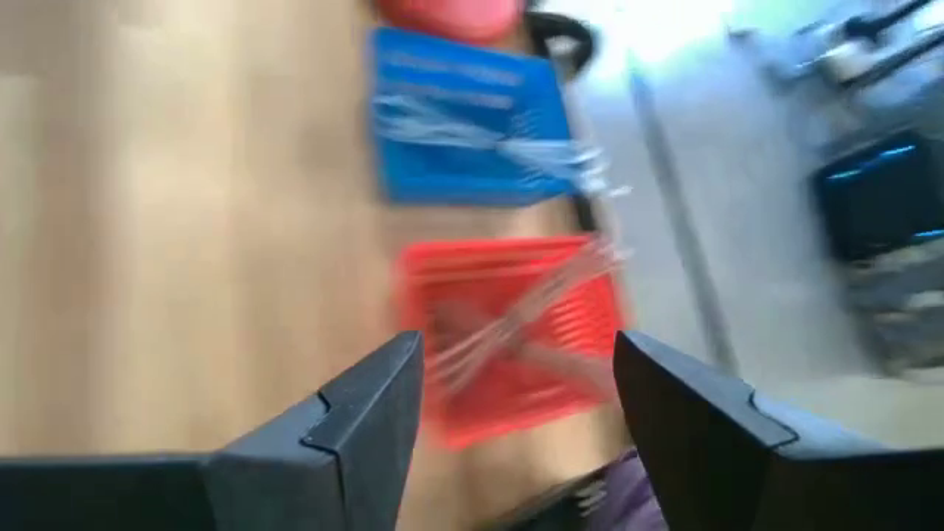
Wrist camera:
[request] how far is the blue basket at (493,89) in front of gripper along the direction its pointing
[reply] about 12.2 inches
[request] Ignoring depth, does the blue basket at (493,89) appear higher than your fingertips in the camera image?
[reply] yep
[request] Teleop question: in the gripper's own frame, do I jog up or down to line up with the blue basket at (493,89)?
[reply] up
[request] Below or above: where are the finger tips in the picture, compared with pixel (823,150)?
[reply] below
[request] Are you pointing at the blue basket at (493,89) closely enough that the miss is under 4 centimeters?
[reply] nope
